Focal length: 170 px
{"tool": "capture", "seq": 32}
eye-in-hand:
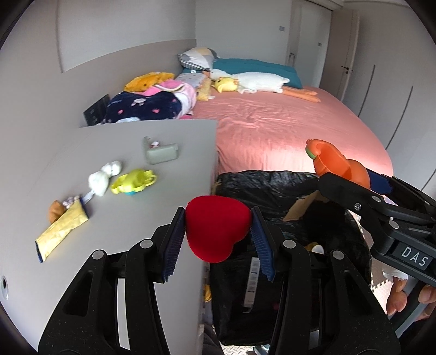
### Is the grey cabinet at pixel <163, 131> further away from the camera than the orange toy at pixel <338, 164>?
Yes

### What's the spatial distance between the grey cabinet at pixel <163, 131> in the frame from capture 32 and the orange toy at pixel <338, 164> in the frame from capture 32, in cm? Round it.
36

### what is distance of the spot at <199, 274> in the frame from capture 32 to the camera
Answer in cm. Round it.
17

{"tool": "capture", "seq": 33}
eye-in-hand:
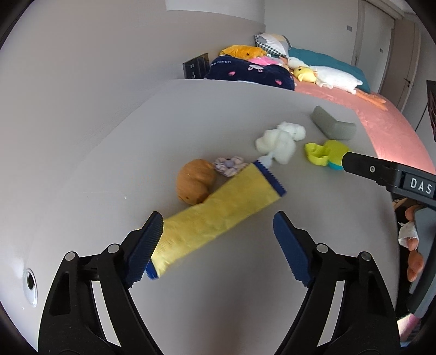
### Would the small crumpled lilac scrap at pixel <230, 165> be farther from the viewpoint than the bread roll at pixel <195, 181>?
Yes

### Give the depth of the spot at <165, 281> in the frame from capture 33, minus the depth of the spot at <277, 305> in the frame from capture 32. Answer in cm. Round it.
-21

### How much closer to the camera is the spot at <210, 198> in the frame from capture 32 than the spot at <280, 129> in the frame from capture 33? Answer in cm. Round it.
8

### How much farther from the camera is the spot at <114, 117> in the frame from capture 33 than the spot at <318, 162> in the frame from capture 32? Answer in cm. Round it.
15

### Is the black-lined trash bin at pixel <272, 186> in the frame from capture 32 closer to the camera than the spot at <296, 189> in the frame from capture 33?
No

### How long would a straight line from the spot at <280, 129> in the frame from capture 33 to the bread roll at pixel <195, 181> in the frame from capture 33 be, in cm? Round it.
12

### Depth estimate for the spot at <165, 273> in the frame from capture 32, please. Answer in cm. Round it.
6

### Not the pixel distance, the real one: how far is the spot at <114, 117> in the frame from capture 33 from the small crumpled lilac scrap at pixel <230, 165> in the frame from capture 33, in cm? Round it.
25

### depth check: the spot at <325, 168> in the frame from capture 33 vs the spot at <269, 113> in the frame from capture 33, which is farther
spot at <269, 113> in the frame from capture 33

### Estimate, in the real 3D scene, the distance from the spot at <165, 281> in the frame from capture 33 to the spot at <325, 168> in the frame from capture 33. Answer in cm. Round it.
22

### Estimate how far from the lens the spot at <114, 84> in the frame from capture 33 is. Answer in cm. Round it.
23

